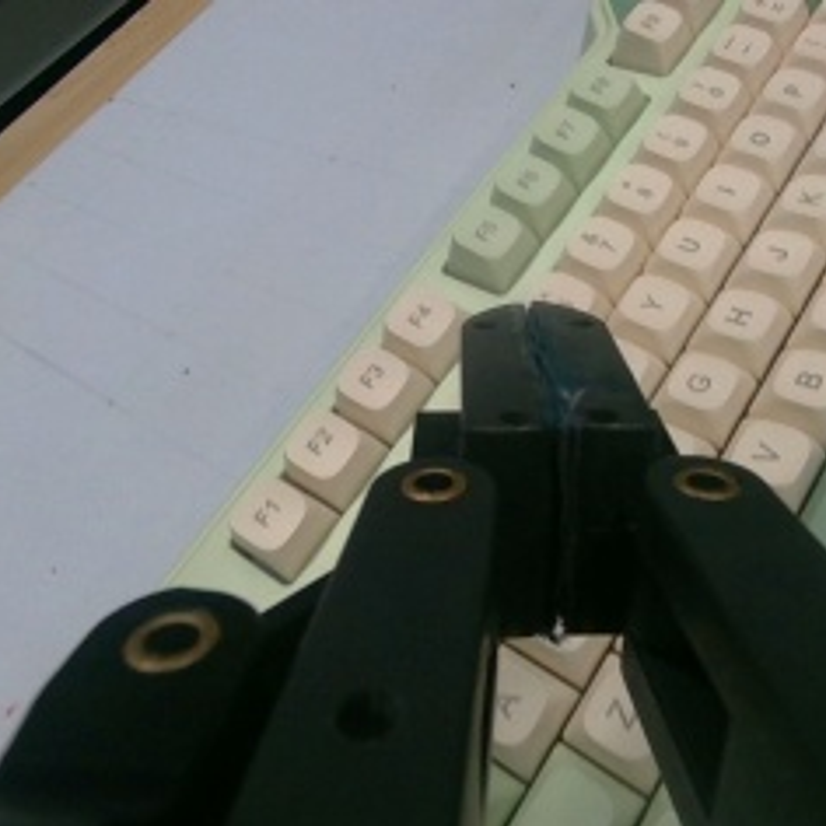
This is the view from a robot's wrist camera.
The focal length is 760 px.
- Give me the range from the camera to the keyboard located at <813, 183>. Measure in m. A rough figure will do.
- It's 0.18 m away.
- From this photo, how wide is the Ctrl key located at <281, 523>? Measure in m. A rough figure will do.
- About 0.02 m.
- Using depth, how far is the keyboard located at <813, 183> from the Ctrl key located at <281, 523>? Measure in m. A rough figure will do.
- ~0.14 m
